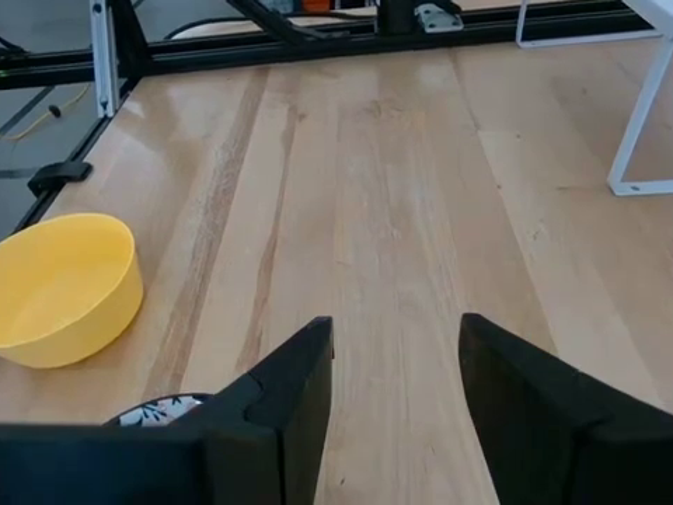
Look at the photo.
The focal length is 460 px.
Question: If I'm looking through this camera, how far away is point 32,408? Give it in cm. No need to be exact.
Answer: I'd estimate 29 centimetres.

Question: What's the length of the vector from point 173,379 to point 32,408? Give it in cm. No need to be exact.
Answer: Looks like 9 centimetres.

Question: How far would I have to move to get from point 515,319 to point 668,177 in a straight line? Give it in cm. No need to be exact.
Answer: approx 21 centimetres

